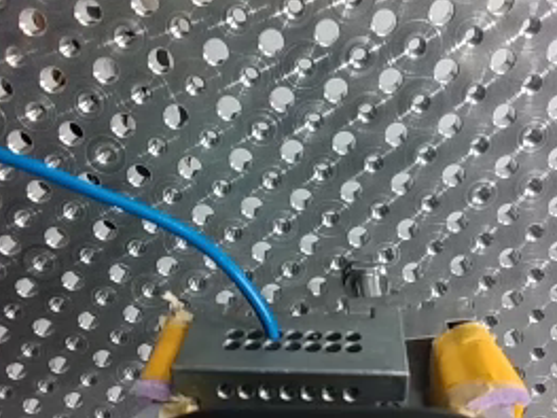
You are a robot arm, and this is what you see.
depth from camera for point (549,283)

Roughly 26.1cm.

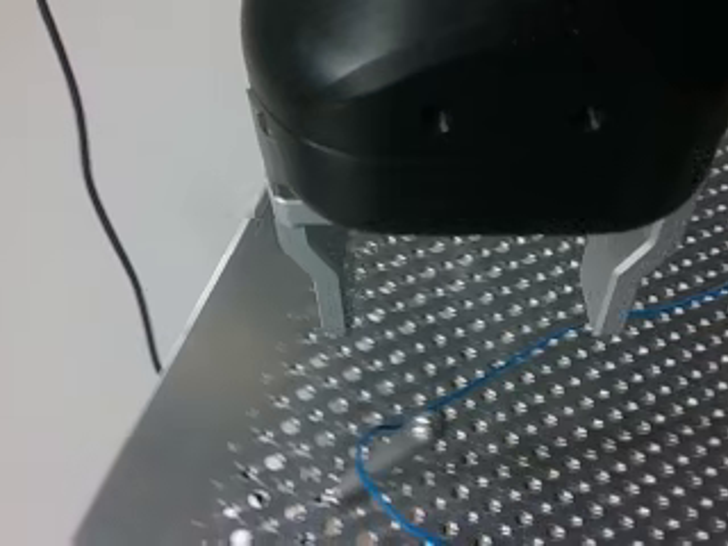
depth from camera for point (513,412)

Roughly 40.2cm.

